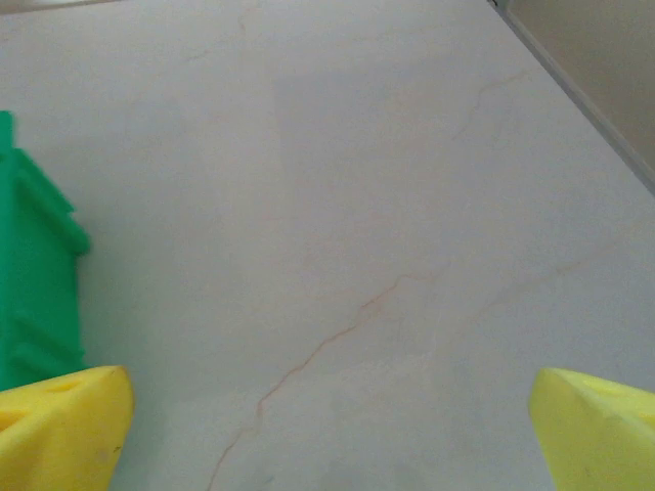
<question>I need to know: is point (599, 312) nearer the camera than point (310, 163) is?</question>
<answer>Yep.</answer>
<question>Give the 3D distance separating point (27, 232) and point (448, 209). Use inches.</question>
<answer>9.1 in.</answer>
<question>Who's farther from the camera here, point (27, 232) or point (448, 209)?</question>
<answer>Point (448, 209).</answer>
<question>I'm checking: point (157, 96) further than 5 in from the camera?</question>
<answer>Yep.</answer>
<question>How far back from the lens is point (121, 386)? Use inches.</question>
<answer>3.6 in.</answer>
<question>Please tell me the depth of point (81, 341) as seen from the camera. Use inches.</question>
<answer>8.5 in.</answer>
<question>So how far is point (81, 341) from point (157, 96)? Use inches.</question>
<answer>8.0 in.</answer>
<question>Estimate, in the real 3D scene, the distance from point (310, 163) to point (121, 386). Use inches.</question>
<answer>8.5 in.</answer>
